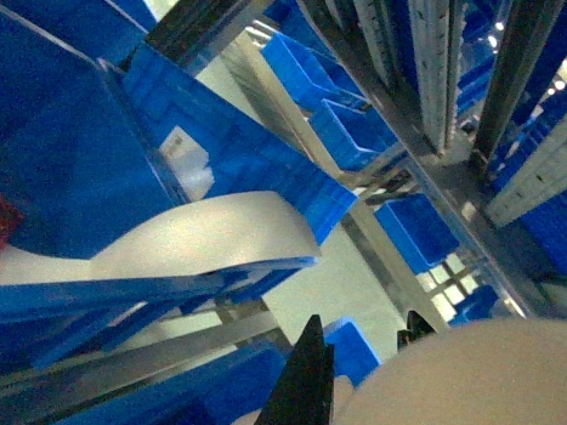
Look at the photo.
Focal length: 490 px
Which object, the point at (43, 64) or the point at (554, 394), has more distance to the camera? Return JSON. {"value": "point at (43, 64)"}
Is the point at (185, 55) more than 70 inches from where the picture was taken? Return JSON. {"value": false}
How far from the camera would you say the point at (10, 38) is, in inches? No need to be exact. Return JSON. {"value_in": 22}
